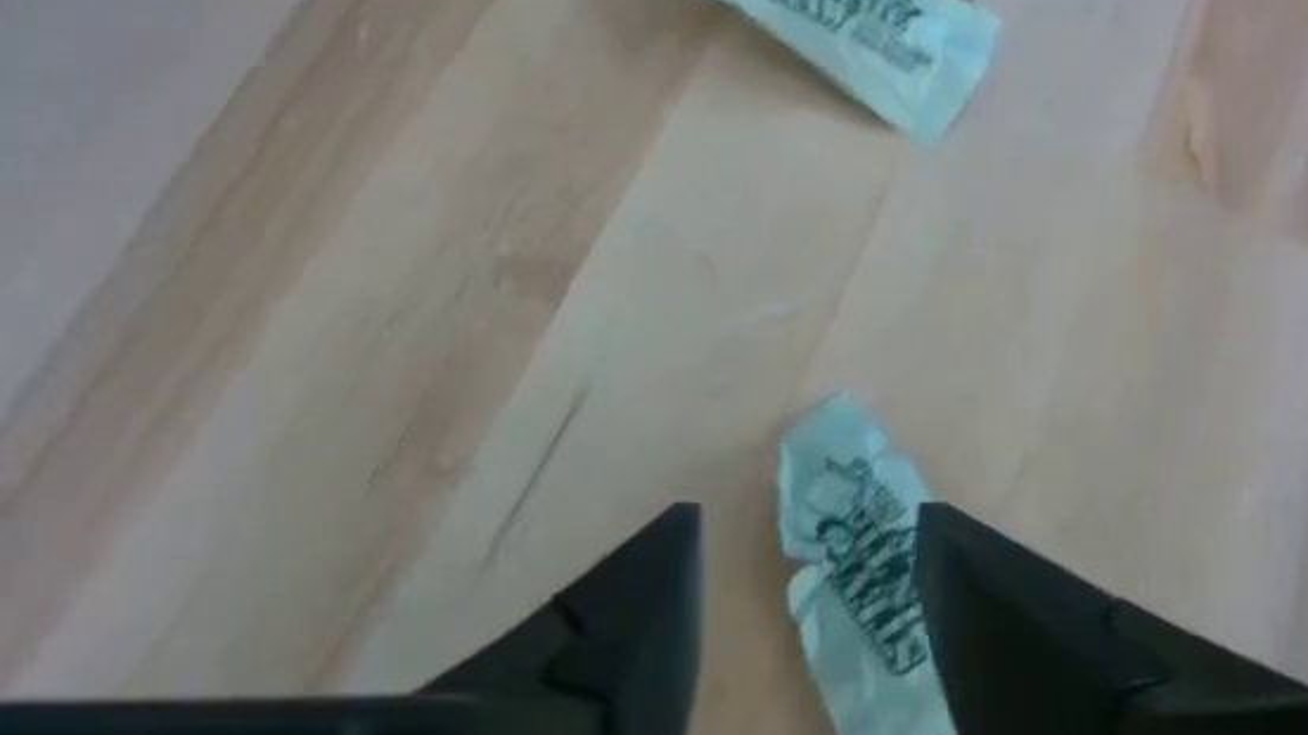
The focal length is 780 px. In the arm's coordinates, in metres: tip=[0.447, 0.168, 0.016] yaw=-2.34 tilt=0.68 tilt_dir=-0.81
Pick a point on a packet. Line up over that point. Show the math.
Packet: pixel (896, 41)
Going straight down, the gripper lands at: (815, 562)
Gap right in the image ≈ 0.016 m
Gap up in the image ≈ 0.101 m
Image right, in the arm's axes = (cos(yaw), sin(yaw)) = (cos(-2.34), sin(-2.34)) = (-0.696, -0.718)
Image up, in the arm's axes = (-sin(yaw), cos(yaw)) = (0.718, -0.696)
Move = gap right * image right + gap up * image up = 0.016 * (-0.696, -0.718) + 0.101 * (0.718, -0.696) = (0.061, -0.082) m
New position = tip + move = (0.447, 0.168) + (0.061, -0.082) = (0.508, 0.086) m
Length of the move = sqrt(0.061^2 + (-0.082)^2) = 0.102 m
Already lined up (within 0.02 m)? 0.102 >= 0.02, so no
